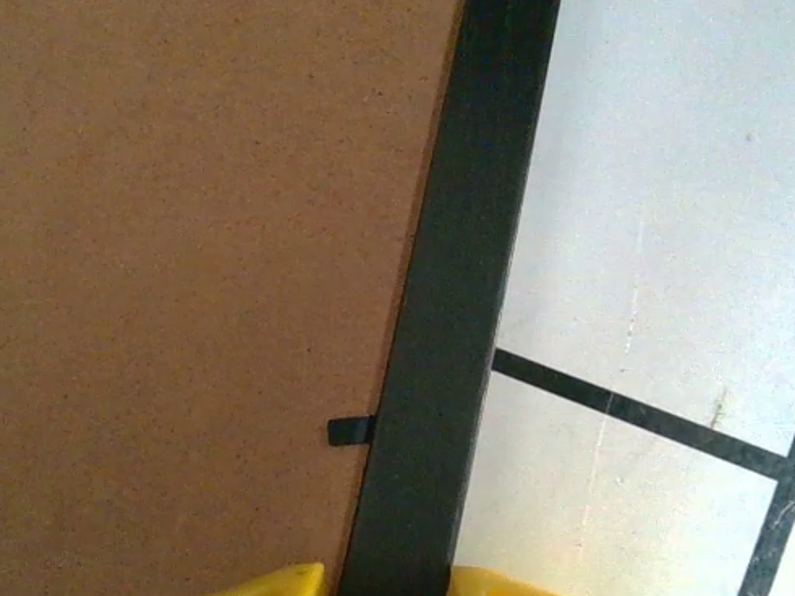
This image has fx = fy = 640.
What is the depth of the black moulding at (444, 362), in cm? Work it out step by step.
Actual span ≈ 1.5 cm
Endpoints: (390, 352), (486, 371)
Span in the image = √((486 - 390)² + (371 - 352)²) = 98 px
Depth = focal length · actual span / span in the image = 640 · 1.5 / 98 = 9.8 cm
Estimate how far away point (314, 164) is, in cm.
11.2
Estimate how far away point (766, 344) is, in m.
0.10
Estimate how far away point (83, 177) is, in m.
0.12
